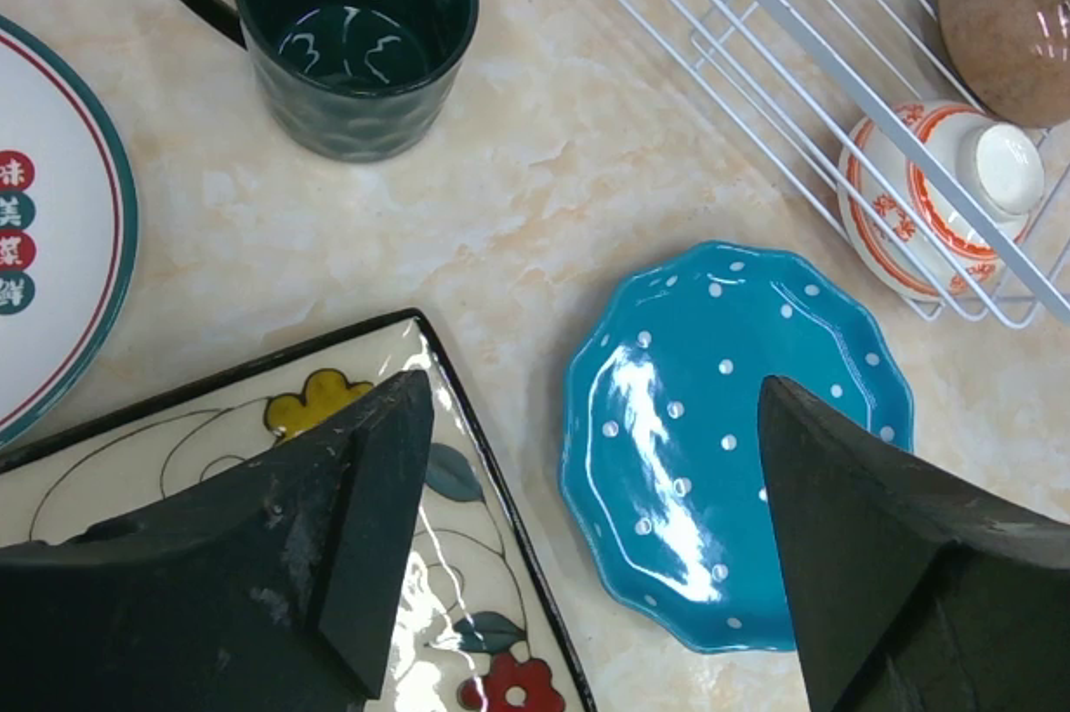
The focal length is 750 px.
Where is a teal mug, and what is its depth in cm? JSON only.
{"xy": [353, 21], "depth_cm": 35.1}
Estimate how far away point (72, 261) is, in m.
0.30
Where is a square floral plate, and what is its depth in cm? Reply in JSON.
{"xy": [473, 579], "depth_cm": 32.2}
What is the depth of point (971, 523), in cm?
7.7
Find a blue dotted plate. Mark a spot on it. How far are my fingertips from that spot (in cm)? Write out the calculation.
Where the fingertips would meet: at (589, 396), depth ≈ 14.9 cm
Blue dotted plate: at (735, 436), depth ≈ 37.9 cm
Ahead = object depth - fingertip depth = 37.9 - 14.9 = 23.0 cm
Right of the fingertips ≈ 7.4 cm
Down from the fingertips ≈ 5.0 cm
Straight-line distance = √(ahead² + right² + down²) = √(23.0² + 7.4² + 5.0²) = 24.7 cm
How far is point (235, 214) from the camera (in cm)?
33.1
